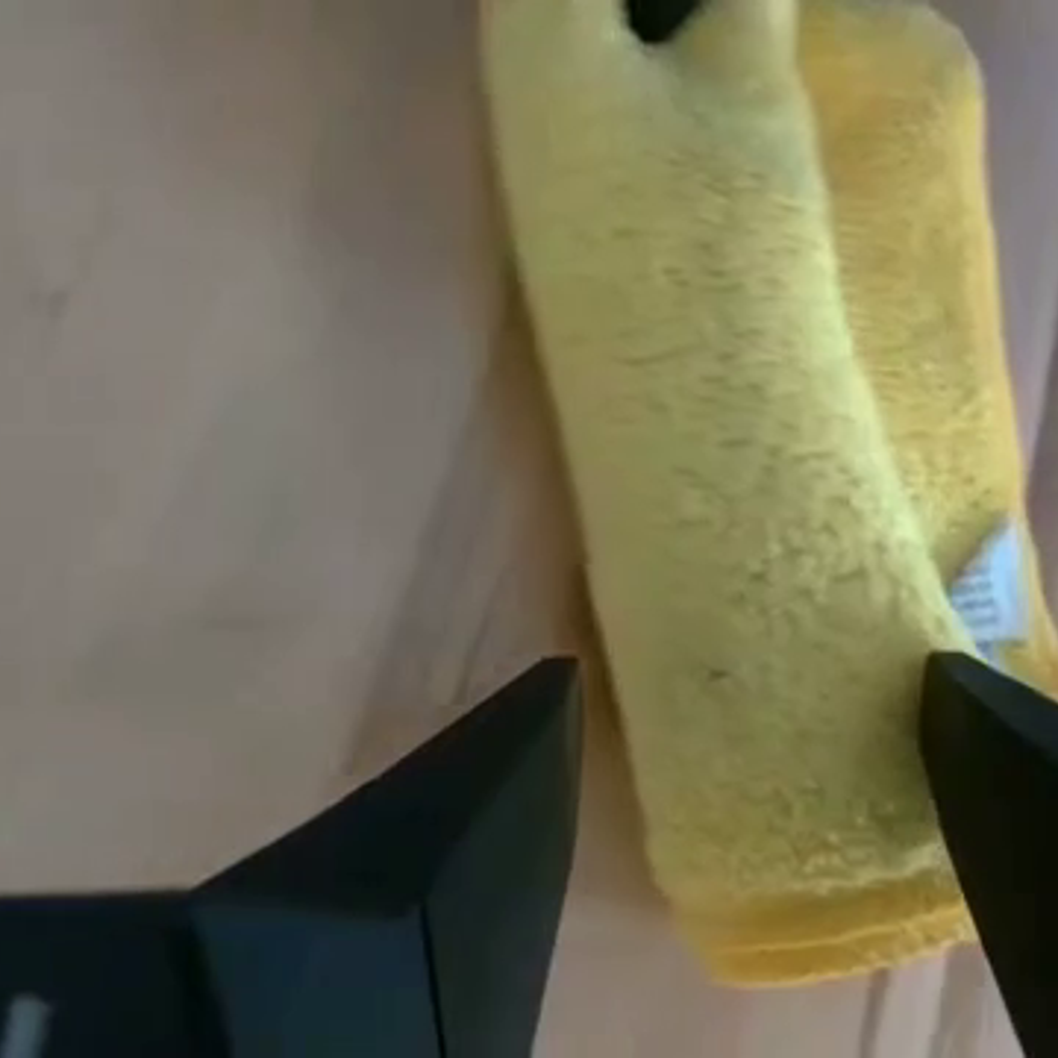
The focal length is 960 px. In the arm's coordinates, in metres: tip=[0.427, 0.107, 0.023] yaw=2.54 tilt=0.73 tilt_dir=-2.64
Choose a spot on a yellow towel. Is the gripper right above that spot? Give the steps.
Yellow towel: at (753, 230)
Spot straight below the gripper: (735, 699)
Error right in the picture ≈ 0.002 m
Error up in the picture ≈ 0.061 m
Picture right, in the arm's axes = (cos(yaw), sin(yaw)) = (cos(2.54), sin(2.54)) = (-0.824, 0.566)
Picture up, in the arm's axes = (-sin(yaw), cos(yaw)) = (-0.566, -0.824)
Move = error right * picture right + error up * picture up = 0.002 * (-0.824, 0.566) + 0.061 * (-0.566, -0.824) = (-0.036, -0.049) m
New position = tip + move = (0.427, 0.107) + (-0.036, -0.049) = (0.391, 0.058) m
Length of the move = sqrt((-0.036)^2 + (-0.049)^2) = 0.061 m
Lined up (within 0.02 m)? 0.061 >= 0.02, so no
